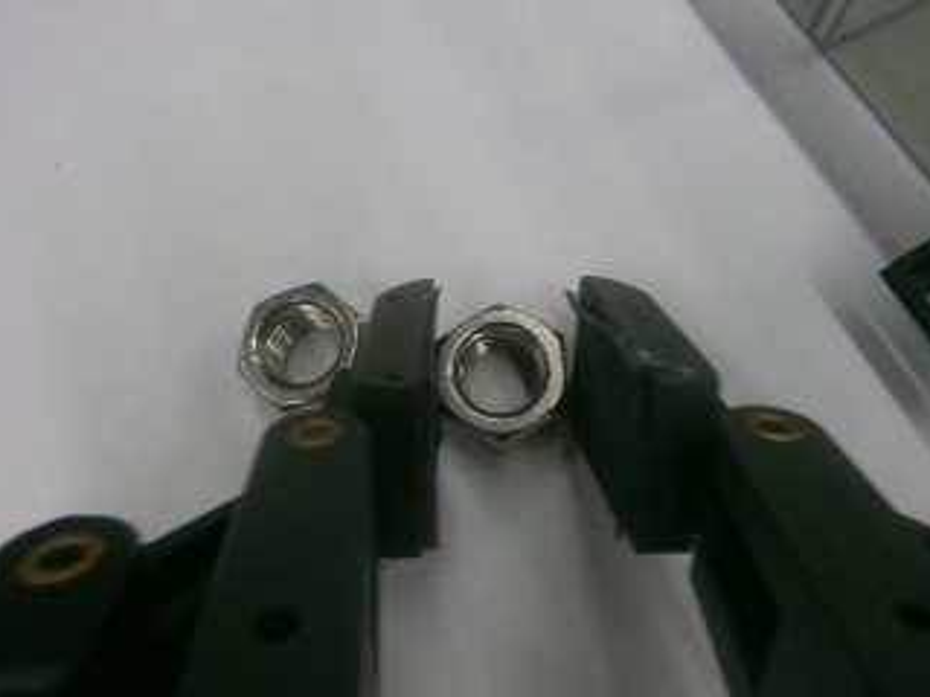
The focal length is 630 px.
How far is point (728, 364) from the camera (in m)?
0.105
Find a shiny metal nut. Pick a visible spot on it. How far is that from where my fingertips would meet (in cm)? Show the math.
Where the fingertips would meet: at (511, 385), depth ≈ 11.2 cm
Shiny metal nut: at (300, 312), depth ≈ 10.8 cm
Forward = object depth - fingertip depth = 10.8 - 11.2 = -0.4 cm
Right of the fingertips ≈ -3.6 cm
Down from the fingertips ≈ -1.3 cm
Distance = sqrt(forward^2 + right^2 + down^2) = sqrt((-0.4)^2 + (-3.6)^2 + (-1.3)^2) = 3.8 cm
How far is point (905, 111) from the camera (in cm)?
10.8
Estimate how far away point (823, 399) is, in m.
0.101
